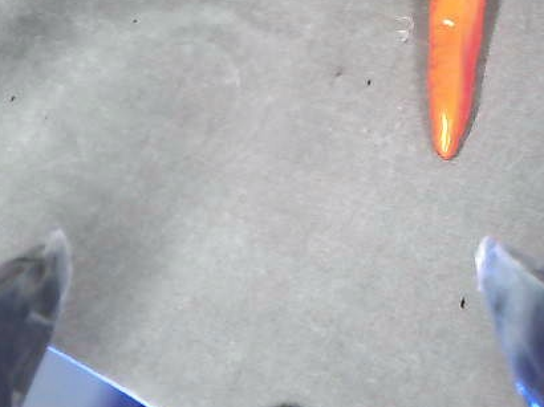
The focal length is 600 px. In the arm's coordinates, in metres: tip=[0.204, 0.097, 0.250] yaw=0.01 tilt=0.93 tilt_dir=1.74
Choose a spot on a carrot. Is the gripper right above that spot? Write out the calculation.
Carrot: at (457, 55)
Going straight down, the gripper lands at: (361, 402)
Gap right in the picture ≈ 0.078 m
Gap up in the picture ≈ 0.200 m
Picture right, in the arm's axes = (cos(yaw), sin(yaw)) = (cos(0.01), sin(0.01)) = (1.000, 0.010)
Picture up, in the arm's axes = (-sin(yaw), cos(yaw)) = (-0.010, 1.000)
Move = gap right × picture right + gap up × picture up = 0.078 × (1.000, 0.010) + 0.200 × (-0.010, 1.000) = (0.076, 0.201) m
Goal = tip + move = (0.204, 0.097) + (0.076, 0.201) = (0.280, 0.298) m
Length of the move = √(0.076² + 0.201²) = 0.215 m
Lined up (within 0.02 m)? 0.215 ≥ 0.02, so no
